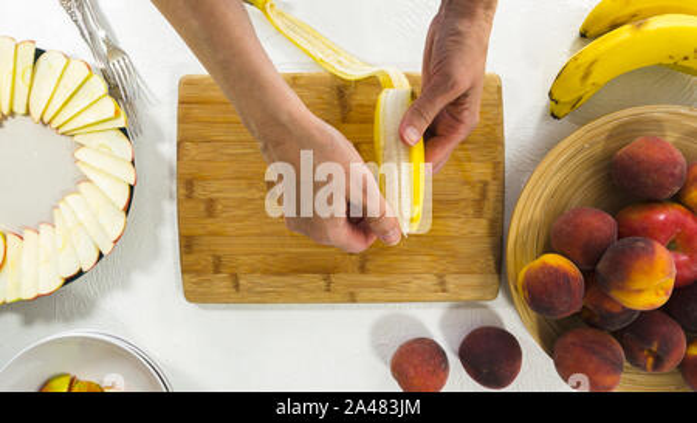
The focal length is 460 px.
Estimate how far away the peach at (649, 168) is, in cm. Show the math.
Endpoints: (610, 168), (687, 168)
Actual size ≈ 10.6 cm
Size in the image = 687 - 610 = 77 px
Distance = focal length · actual size / size in the image = 460 · 10.6 / 77 = 63.3 cm
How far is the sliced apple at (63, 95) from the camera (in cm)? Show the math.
Endpoints: (84, 62), (42, 121)
Actual size ≈ 11.3 cm
Size in the image = √((84 - 42)² + (121 - 62)²) = 72 px
Distance = focal length · actual size / size in the image = 460 · 11.3 / 72 = 72.2 cm
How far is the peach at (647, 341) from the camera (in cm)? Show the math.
Endpoints: (618, 339), (686, 339)
Actual size ≈ 9.3 cm
Size in the image = 686 - 618 = 68 px
Distance = focal length · actual size / size in the image = 460 · 9.3 / 68 = 62.9 cm
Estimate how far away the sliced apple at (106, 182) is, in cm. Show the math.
Endpoints: (76, 162), (130, 198)
Actual size ≈ 10.2 cm
Size in the image = √((130 - 76)² + (198 - 162)²) = 65 px
Distance = focal length · actual size / size in the image = 460 · 10.2 / 65 = 72.2 cm
